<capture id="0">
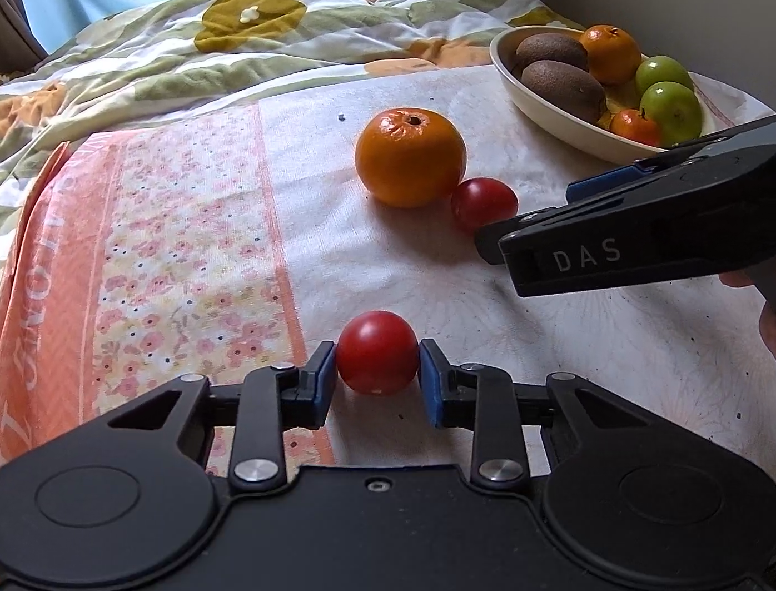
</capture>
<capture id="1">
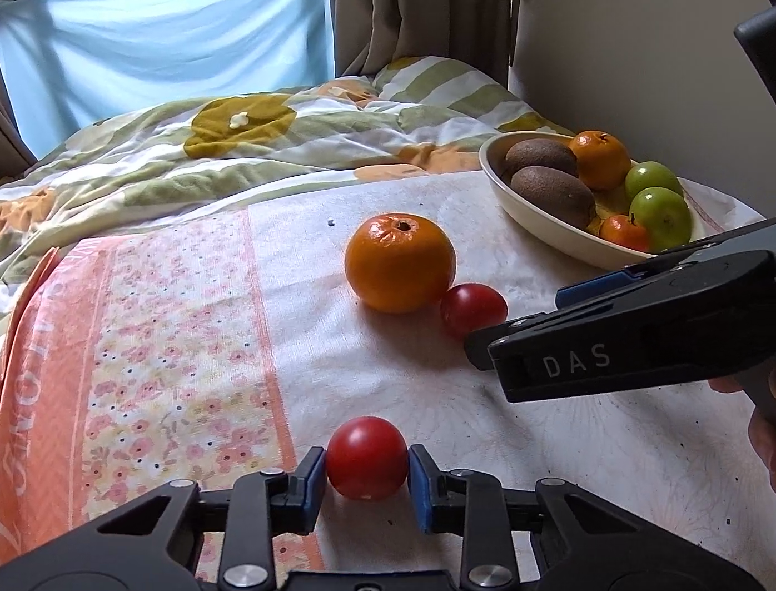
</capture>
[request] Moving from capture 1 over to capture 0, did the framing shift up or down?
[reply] down
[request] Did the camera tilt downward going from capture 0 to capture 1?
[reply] no
